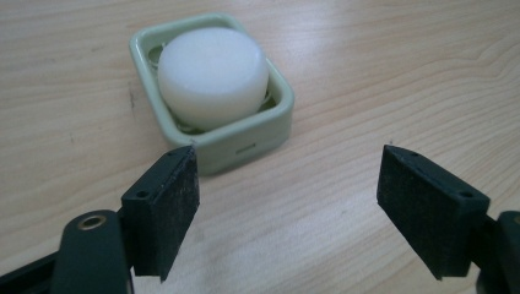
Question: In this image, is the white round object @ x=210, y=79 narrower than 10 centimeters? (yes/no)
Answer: yes

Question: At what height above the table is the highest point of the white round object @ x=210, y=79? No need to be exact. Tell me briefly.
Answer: Its top is 5 centimeters up.

